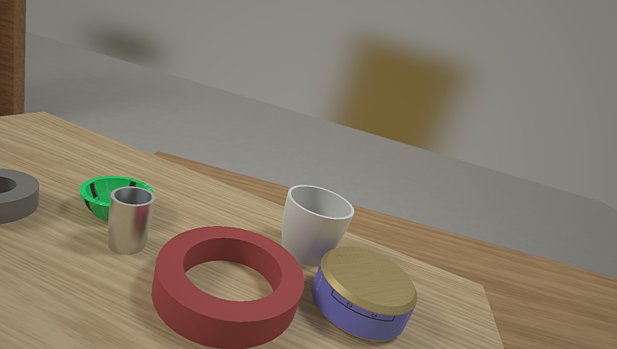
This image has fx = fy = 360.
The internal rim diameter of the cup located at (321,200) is 6.1 centimeters.
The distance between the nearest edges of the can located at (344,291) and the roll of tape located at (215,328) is 1.4 centimeters.
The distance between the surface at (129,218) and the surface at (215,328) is 11.2 centimeters.
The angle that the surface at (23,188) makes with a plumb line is 90 deg.
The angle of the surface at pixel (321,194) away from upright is 3 deg.
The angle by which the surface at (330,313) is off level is 90 deg.
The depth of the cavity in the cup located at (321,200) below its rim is 5.5 centimeters.
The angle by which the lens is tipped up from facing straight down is 70 deg.
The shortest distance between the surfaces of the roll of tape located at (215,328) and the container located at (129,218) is 2.3 centimeters.
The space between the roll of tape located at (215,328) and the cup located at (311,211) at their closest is 1.8 centimeters.
